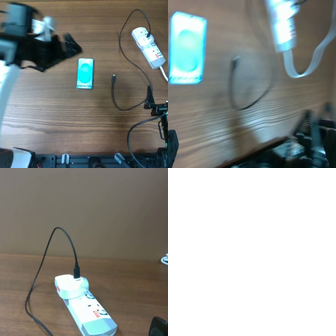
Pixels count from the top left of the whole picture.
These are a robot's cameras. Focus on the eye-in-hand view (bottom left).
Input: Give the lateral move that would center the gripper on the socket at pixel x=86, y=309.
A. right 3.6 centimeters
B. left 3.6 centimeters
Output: A
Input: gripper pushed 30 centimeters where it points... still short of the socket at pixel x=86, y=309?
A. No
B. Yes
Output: A
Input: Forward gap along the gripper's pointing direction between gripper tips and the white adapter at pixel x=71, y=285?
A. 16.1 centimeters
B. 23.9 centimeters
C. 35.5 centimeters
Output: B
